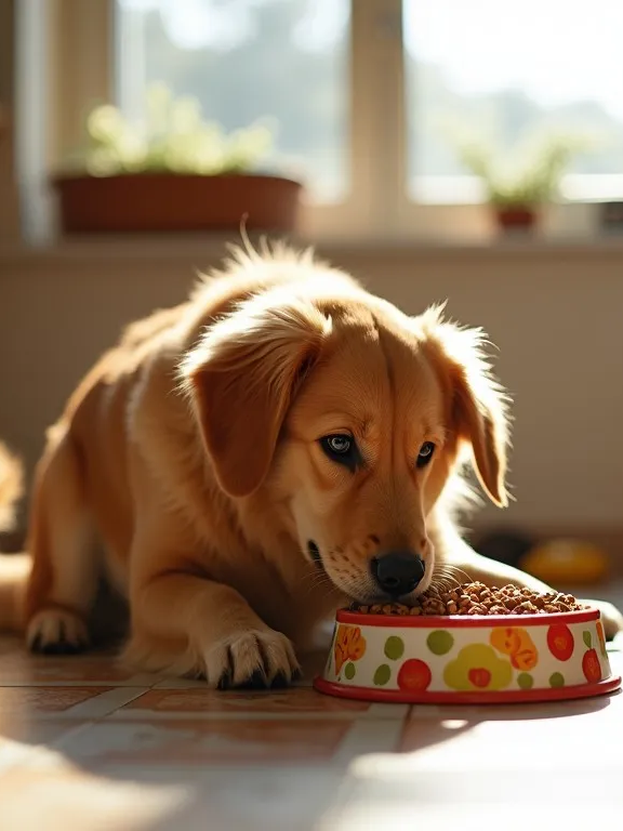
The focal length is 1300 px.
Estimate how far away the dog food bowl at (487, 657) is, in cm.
165.8
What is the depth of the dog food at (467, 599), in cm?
178.1
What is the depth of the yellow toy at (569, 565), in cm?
350.0
